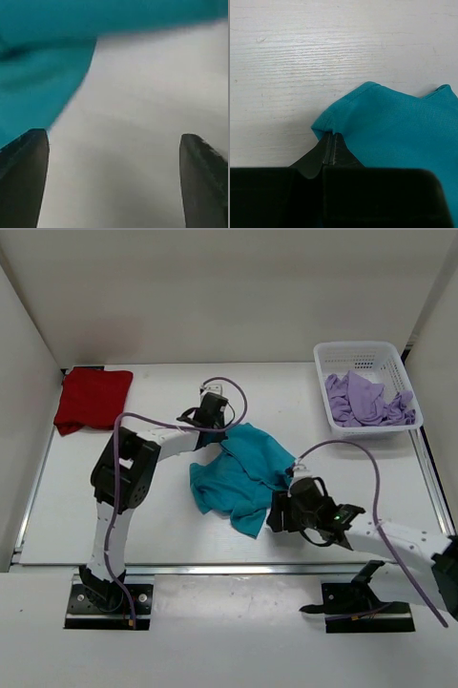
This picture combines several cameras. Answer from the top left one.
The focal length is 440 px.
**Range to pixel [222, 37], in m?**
0.168 meters.

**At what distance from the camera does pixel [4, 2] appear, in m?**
0.172 meters.

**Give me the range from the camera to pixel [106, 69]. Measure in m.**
0.189 meters.

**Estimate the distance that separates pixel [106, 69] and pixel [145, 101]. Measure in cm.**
2.2 centimeters.

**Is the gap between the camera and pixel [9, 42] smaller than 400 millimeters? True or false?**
True.

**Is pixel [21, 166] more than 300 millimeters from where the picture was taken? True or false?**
False.

